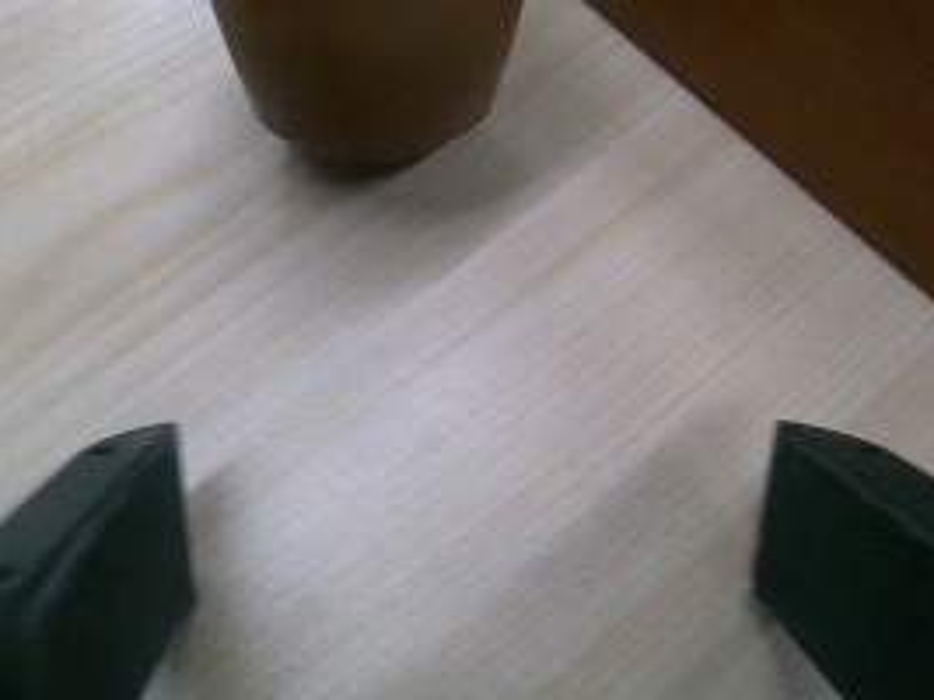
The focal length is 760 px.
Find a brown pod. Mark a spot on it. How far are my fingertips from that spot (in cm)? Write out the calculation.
Where the fingertips would meet: pixel (463, 470), depth ≈ 11.4 cm
Brown pod: pixel (369, 75), depth ≈ 9.8 cm
Forward = object depth - fingertip depth = 9.8 - 11.4 = -1.6 cm
Right of the fingertips ≈ -1.3 cm
Down from the fingertips ≈ -5.2 cm
Straight-line distance = √(forward² + right² + down²) = √((-1.6)² + (-1.3)² + (-5.2)²) = 5.6 cm
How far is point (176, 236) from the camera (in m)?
0.125
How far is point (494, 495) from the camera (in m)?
0.110
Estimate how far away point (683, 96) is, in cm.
13.5
